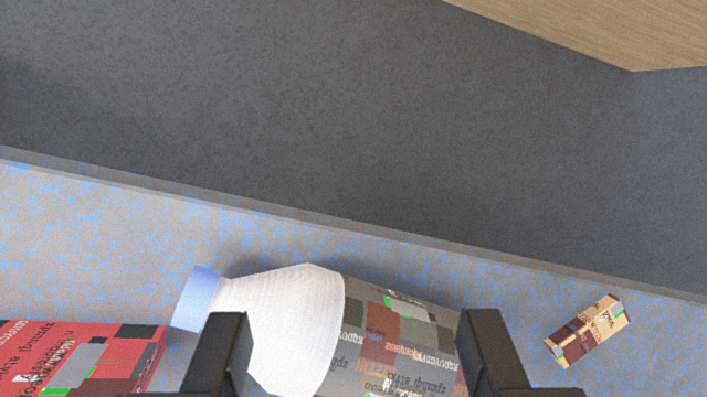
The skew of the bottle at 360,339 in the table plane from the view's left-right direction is 24°.
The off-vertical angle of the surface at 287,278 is 8°.
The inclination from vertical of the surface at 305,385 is 74°.
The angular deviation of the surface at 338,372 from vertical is 86°.
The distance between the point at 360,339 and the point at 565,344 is 7 inches.
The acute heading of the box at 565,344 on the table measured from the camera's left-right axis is 34°.
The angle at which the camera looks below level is 72°.
